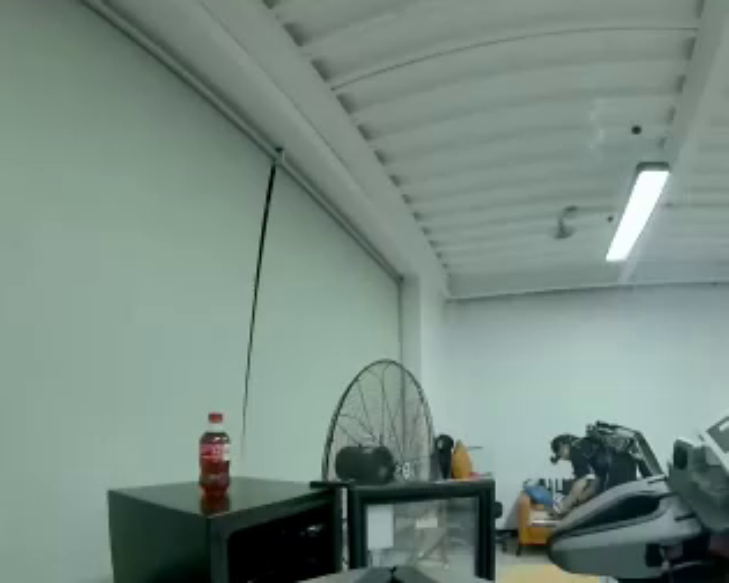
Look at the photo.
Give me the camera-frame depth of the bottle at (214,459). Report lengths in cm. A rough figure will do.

57 centimeters

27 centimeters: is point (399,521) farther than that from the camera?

Yep

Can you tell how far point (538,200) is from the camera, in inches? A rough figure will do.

103 inches

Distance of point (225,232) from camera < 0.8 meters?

Nope

